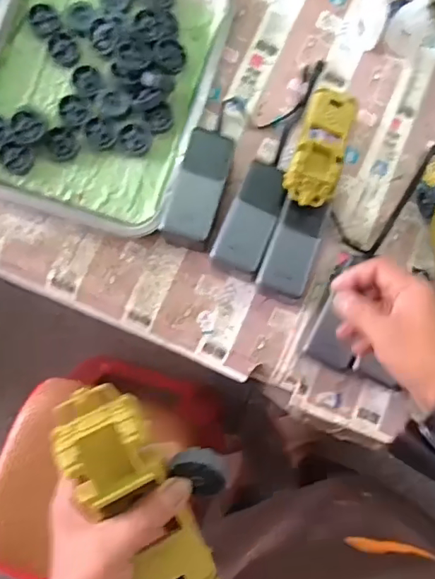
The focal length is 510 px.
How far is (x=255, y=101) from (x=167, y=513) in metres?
0.506

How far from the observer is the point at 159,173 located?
0.627 metres

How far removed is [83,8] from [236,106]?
227 millimetres

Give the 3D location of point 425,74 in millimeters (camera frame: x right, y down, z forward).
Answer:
(271, -277, 653)

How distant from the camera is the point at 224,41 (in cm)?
64.6

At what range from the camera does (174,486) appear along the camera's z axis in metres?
0.321

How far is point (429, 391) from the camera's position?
35.6cm

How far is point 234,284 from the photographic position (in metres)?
0.613

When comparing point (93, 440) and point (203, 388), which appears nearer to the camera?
point (93, 440)

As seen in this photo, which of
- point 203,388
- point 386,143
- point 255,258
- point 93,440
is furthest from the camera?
point 203,388

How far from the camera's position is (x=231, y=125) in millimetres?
630

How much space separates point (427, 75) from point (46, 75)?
47.6 centimetres

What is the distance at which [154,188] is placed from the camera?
62.1cm

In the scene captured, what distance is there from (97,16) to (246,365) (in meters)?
0.464

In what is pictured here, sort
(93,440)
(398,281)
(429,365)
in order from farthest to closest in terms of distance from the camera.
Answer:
(398,281), (429,365), (93,440)

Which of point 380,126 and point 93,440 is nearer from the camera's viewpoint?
point 93,440

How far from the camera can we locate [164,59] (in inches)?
25.19

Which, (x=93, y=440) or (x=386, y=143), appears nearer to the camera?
(x=93, y=440)

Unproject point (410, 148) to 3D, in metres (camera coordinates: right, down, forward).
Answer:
(0.248, -0.179, 0.639)

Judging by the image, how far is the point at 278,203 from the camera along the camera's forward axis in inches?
22.88

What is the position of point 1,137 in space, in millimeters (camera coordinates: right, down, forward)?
(-247, -174, 625)

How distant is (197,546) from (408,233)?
1.484 feet
